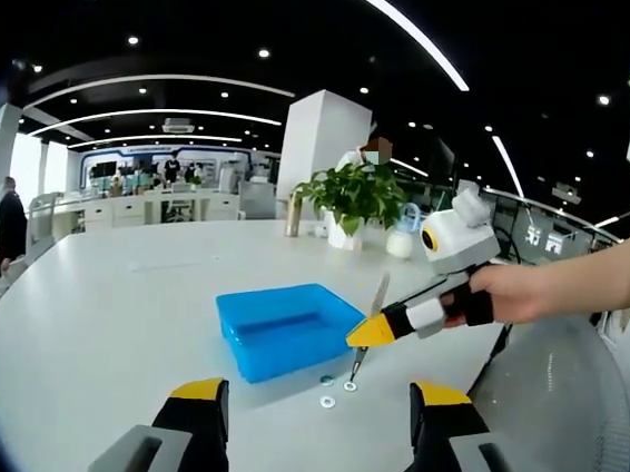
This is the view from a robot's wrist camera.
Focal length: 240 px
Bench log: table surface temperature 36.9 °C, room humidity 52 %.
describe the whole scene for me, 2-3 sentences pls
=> A white table in an open office holds a blue open-top bin, a few small metal rings and a potted plant. A hand coming in from the right holds a white and black device with a yellow tip, next to slim metal tweezers pointing at one of the rings. Desks, chairs and people are in the background under a dark ceiling with curved strip lights.
Say how far point (366, 200) is from the tweezers located at (361, 356). (Unit: cm) No need to be exact.
=> The distance is about 59 cm.
The tweezers located at (361, 356) and the blue container located at (287, 328): which of them is farther from the lens?
=> The blue container is more distant.
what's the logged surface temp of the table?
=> 36.9 °C
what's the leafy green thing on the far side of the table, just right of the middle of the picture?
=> a potted plant
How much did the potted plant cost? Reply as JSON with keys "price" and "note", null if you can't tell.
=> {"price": null, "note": "can't tell the price from the photo"}
